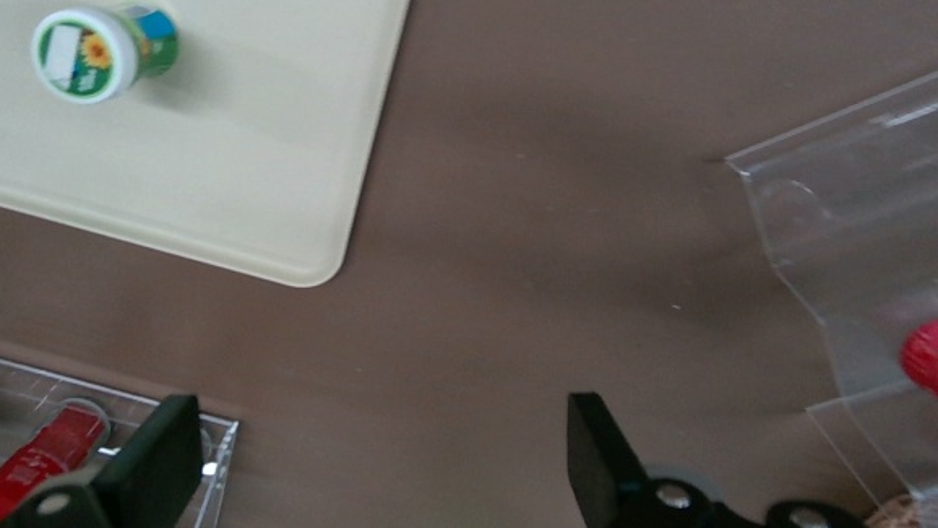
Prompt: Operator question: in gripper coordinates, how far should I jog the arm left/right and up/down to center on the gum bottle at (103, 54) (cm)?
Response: left 17.5 cm, then up 10.0 cm

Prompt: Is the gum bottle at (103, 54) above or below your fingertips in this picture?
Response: above

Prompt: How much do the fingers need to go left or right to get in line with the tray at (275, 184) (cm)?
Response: left 10.5 cm

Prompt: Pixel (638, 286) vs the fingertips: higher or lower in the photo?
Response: higher

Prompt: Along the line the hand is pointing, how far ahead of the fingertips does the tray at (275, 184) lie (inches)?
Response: roughly 12.4 in

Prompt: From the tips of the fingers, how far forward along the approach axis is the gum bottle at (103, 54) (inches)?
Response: roughly 8.4 in

